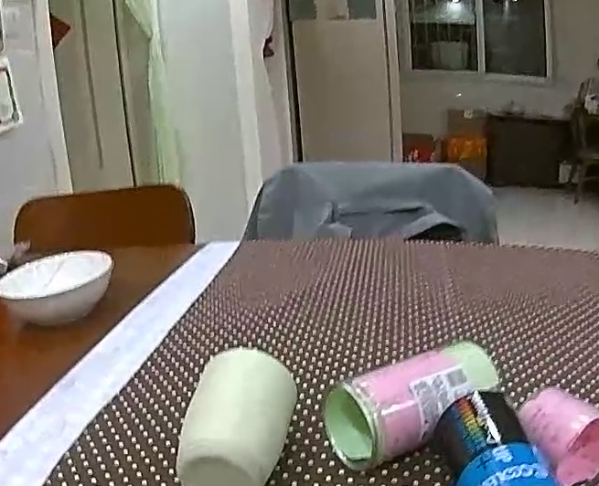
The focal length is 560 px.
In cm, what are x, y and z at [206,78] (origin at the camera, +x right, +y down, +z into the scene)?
(-40.8, -75.5, 245.7)

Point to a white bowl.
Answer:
(53, 284)

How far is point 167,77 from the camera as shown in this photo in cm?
244.1

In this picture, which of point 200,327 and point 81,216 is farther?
point 81,216

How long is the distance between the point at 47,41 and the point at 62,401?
4.612ft

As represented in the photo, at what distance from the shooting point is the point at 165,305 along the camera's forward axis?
714mm

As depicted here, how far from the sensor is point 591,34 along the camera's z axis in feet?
14.899

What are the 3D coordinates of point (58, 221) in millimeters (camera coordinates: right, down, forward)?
(-534, -63, 1182)

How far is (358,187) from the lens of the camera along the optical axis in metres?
1.165

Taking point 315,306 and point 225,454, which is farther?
point 315,306

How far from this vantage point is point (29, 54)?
1449mm

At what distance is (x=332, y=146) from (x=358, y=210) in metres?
2.987

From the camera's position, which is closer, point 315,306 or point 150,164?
point 315,306

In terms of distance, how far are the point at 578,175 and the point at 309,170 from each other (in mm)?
3857

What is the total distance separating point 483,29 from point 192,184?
11.651ft

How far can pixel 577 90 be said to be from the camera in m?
4.745

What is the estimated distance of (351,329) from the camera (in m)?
0.622

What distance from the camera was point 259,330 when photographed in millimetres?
633
